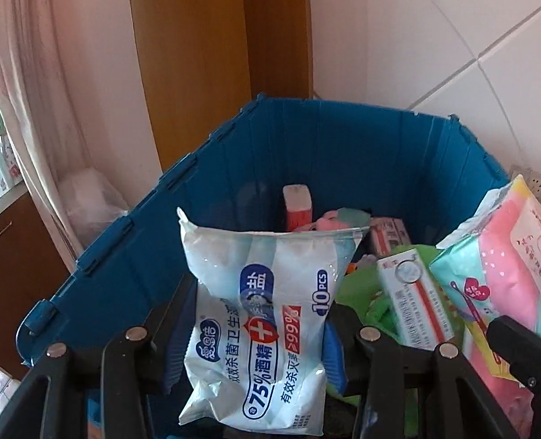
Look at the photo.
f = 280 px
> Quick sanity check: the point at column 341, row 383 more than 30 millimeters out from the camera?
Yes.
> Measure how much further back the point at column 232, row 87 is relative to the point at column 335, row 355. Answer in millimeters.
Around 470 millimeters, I think.
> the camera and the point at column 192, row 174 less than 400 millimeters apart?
Yes.
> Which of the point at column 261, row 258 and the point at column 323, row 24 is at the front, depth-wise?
Pretty sure it's the point at column 261, row 258.
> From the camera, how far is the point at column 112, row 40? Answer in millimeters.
Roughly 698 millimeters.
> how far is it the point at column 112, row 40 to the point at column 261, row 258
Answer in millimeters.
I get 1031 millimeters.
